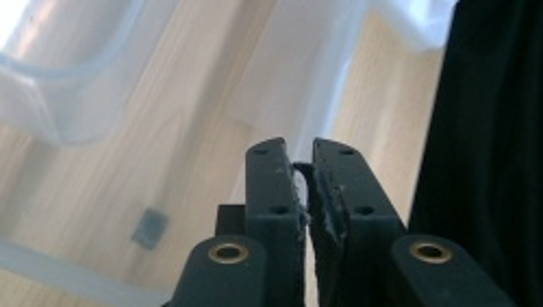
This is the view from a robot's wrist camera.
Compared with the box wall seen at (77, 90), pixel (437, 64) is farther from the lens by 6 cm.
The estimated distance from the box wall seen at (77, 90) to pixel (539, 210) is 24 cm.
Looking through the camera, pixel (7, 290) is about 18 cm away.
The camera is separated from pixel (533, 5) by 31 cm.
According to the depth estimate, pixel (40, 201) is 19 cm from the camera.
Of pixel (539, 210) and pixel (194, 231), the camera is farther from pixel (539, 210).
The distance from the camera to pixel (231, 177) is 22 cm.
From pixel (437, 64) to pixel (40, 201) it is 22 cm.
